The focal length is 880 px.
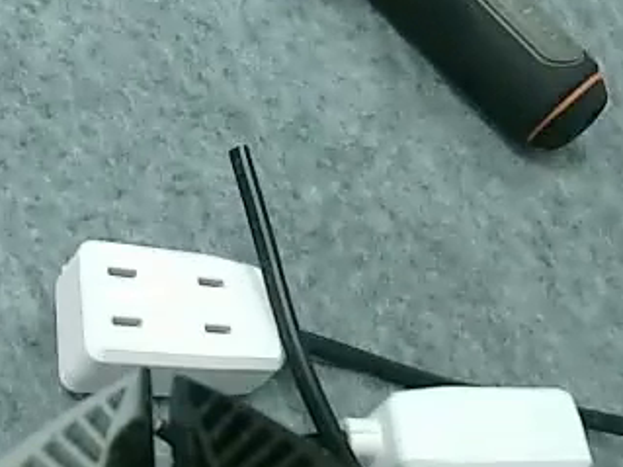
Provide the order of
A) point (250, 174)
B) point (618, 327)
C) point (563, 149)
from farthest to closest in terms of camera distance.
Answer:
point (563, 149)
point (618, 327)
point (250, 174)

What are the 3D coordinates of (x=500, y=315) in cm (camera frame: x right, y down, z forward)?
(5.4, 2.4, 25.9)

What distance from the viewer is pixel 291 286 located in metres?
0.231

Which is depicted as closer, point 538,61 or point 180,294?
point 180,294

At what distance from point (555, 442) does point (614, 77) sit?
20.2 centimetres

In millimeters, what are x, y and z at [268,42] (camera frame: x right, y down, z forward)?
(-14, -61, 279)

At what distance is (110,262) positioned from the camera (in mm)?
184

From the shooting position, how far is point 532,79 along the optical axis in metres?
0.287

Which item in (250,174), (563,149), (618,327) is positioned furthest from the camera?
(563,149)

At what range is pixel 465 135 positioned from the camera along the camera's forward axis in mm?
297

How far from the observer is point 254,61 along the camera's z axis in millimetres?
271

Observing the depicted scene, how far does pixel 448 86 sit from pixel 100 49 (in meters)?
0.123

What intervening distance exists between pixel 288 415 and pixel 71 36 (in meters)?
0.121

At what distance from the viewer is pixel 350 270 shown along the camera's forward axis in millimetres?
242

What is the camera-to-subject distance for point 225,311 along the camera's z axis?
19.3 cm

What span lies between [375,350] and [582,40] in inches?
7.67

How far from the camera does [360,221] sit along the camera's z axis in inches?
10.01

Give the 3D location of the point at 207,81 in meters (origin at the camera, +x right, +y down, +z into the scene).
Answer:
(-0.030, -0.045, 0.258)

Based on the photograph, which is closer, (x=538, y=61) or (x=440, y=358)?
(x=440, y=358)

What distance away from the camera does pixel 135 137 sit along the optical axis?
0.234m

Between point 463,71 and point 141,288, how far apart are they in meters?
0.158

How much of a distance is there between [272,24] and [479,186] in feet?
0.277

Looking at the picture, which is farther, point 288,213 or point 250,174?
point 288,213
